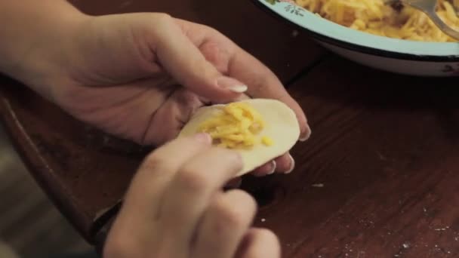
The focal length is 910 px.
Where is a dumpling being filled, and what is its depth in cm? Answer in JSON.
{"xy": [248, 129], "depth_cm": 60.3}
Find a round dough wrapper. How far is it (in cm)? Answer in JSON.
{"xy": [273, 129], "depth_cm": 60.9}
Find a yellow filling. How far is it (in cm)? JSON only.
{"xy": [235, 127], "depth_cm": 59.6}
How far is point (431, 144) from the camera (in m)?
0.625
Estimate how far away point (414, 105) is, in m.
0.652
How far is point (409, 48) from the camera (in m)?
0.608
